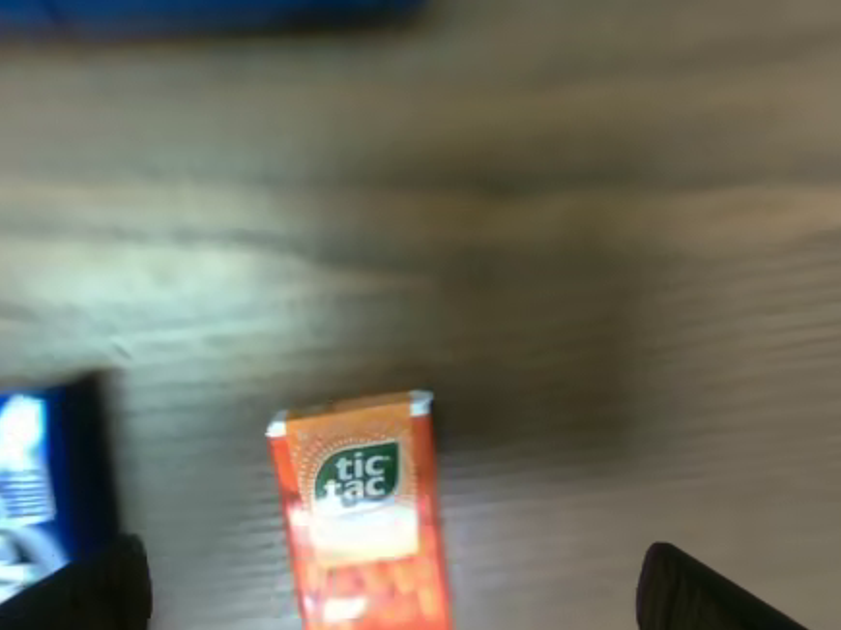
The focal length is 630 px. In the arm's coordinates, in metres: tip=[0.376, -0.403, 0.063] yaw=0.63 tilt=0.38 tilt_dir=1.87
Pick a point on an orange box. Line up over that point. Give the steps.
Orange box: pixel (358, 526)
Spot straight below the gripper: (356, 465)
Error right in the image ≈ 0.001 m
Error up in the image ≈ -0.017 m
Image right, in the arm's axes = (cos(yaw), sin(yaw)) = (cos(0.63), sin(0.63)) = (0.808, 0.589)
Image up, in the arm's axes = (-sin(yaw), cos(yaw)) = (-0.589, 0.808)
Move = error right × image right + error up × image up = 0.001 × (0.808, 0.589) + (-0.017) × (-0.589, 0.808) = (0.011, -0.013) m
Target = tip + move = (0.376, -0.403) + (0.011, -0.013) = (0.387, -0.416) m
Length of the move = √(0.011² + (-0.013)²) = 0.017 m
Lined up already (within 0.02 m)? 0.017 < 0.02, so yes
